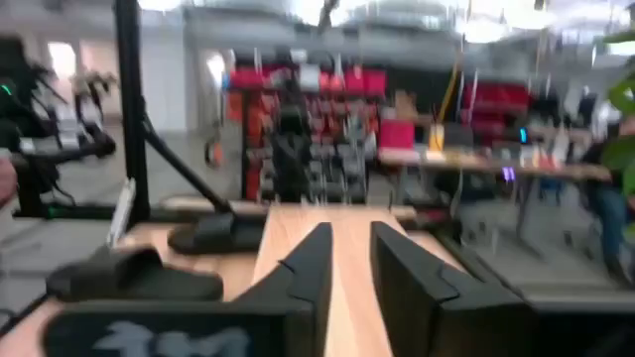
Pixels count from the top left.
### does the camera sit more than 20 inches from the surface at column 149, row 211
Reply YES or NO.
YES.

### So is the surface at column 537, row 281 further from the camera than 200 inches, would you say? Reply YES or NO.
NO.

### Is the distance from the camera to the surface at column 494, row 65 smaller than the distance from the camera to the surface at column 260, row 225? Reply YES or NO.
NO.

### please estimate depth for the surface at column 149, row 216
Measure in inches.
30.7 inches.

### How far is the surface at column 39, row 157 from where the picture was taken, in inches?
28.6 inches.

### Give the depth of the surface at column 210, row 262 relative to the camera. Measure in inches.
24.6 inches.

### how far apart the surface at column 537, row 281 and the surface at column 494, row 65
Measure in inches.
120.1 inches.

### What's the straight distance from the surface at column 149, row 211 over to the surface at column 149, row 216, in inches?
0.5 inches.

